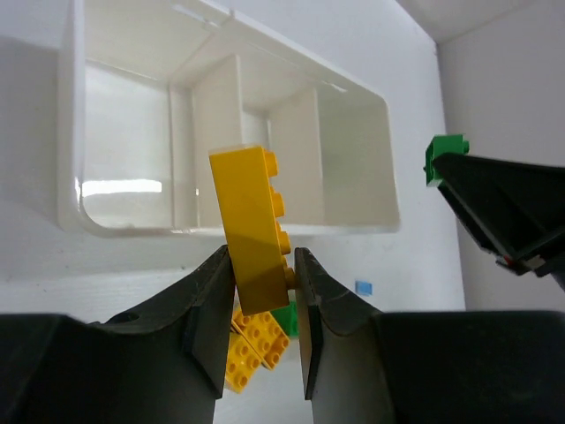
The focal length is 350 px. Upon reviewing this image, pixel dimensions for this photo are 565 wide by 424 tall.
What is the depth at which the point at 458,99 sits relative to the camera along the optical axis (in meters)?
0.783

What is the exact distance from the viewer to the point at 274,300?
0.447 ft

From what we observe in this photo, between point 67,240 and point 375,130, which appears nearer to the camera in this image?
point 67,240

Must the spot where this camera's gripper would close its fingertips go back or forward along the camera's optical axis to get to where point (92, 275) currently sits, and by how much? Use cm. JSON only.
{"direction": "forward", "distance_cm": 7.6}

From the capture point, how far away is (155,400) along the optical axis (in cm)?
6.5

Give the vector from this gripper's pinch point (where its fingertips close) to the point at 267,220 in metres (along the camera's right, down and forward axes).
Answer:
(0.000, -0.015, -0.021)

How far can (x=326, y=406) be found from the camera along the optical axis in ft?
0.263

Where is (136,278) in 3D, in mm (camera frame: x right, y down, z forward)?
(-106, 44, 246)

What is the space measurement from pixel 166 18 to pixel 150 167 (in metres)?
0.103

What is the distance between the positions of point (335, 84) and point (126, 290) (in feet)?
0.793

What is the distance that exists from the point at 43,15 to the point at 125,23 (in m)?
0.063

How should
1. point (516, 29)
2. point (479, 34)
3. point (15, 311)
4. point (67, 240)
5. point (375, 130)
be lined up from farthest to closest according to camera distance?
point (479, 34)
point (516, 29)
point (375, 130)
point (67, 240)
point (15, 311)

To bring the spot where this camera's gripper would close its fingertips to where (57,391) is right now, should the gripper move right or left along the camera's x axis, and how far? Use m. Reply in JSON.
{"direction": "left", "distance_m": 0.020}

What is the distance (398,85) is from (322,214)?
16.49 inches

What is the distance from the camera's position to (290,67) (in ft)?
0.909

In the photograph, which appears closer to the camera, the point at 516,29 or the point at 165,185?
the point at 165,185

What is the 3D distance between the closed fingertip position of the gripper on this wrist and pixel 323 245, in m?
0.256

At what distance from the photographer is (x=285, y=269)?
137 mm

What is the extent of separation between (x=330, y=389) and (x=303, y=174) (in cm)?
25.3

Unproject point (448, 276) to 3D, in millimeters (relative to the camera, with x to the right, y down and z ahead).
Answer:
(316, 115, 660)

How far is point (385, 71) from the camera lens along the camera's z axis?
1.881 feet

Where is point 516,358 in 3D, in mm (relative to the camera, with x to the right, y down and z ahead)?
(21, 13, 31)

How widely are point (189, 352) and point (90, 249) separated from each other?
7.14 inches

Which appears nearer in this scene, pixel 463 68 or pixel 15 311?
pixel 15 311

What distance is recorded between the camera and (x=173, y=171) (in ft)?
0.894

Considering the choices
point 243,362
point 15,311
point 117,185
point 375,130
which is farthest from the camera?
point 375,130

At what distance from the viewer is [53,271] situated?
21.1 centimetres
